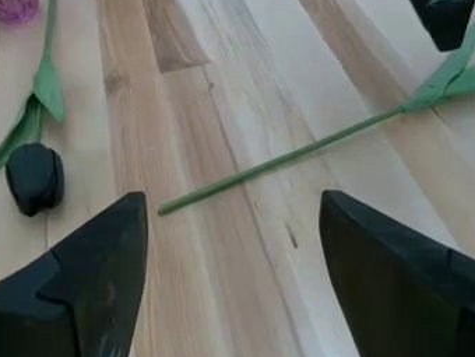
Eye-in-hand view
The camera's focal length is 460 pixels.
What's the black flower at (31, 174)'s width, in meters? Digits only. 0.032
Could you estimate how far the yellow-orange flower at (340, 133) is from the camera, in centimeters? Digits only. 29.0
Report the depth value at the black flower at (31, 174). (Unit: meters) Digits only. 0.264
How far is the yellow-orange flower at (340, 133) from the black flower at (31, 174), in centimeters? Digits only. 19.2
